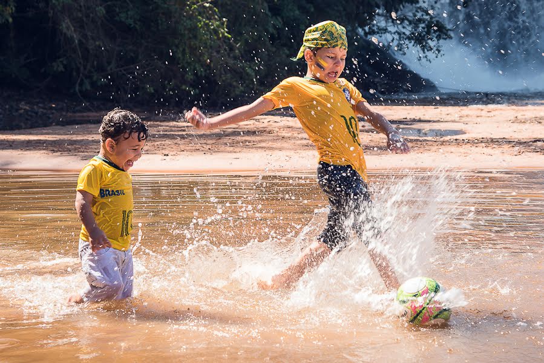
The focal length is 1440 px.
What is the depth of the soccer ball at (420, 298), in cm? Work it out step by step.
Endpoints: (403, 311), (451, 311)
True size ≈ 26.0 cm
Apparent size = 451 − 403 = 48 px
Distance = focal length × true size / apparent size = 1440 × 26.0 / 48 = 780.0 cm
